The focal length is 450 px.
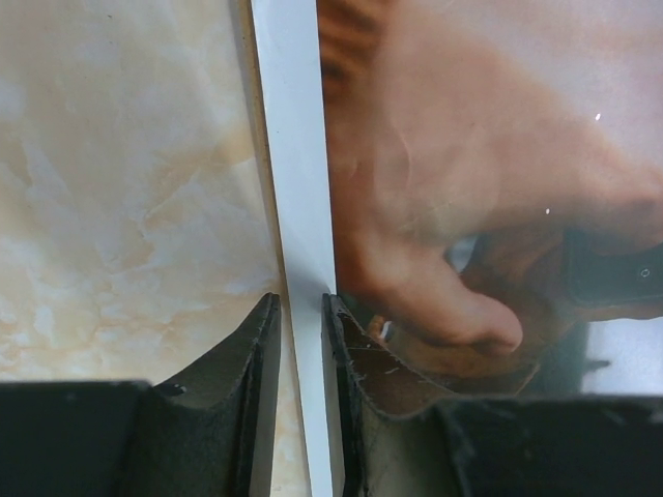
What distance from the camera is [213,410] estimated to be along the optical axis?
0.06 meters

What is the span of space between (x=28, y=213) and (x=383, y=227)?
117 mm

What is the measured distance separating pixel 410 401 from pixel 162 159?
4.07 inches

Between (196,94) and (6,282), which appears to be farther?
(6,282)

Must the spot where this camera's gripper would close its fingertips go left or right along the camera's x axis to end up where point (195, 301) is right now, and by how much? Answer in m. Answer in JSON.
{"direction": "left", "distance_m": 0.038}

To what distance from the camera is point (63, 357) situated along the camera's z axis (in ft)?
0.55

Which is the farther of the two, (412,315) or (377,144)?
(412,315)

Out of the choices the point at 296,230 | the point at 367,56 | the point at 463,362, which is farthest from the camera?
the point at 463,362

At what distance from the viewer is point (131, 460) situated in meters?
0.04

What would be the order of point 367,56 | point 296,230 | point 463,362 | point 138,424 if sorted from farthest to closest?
point 463,362
point 296,230
point 367,56
point 138,424

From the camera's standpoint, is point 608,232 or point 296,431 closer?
point 608,232

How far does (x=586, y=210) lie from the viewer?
0.457 ft

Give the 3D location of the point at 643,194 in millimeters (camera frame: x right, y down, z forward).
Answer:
(91, -16, 137)

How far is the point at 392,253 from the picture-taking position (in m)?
0.14

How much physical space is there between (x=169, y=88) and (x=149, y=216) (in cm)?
4.1

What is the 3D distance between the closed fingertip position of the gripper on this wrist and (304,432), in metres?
0.06

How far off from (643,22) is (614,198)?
47 millimetres

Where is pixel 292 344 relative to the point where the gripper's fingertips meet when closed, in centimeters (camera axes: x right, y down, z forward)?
(-0.4, 1.5, 1.3)

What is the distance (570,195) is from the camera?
0.14 metres

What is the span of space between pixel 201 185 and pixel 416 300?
8.0cm

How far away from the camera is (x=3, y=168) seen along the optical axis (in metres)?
0.13

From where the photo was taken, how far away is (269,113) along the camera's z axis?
4.97 inches

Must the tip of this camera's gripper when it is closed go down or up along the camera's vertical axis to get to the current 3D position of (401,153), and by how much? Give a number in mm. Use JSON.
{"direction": "up", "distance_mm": 47}

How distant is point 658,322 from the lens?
156 millimetres

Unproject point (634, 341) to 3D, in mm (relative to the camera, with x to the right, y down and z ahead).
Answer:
(103, 32, 159)

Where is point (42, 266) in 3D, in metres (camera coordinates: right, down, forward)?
(-0.101, 0.006, 0.149)
